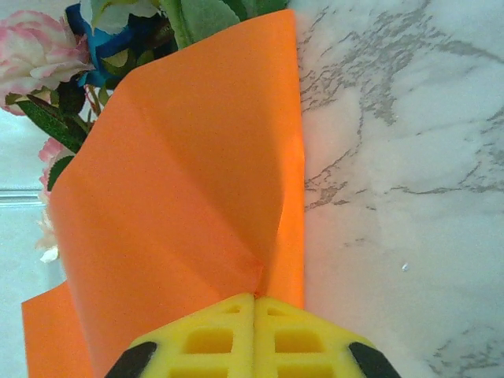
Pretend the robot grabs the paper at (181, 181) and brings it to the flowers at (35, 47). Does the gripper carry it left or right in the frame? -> Left
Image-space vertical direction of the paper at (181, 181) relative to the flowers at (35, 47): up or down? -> Down
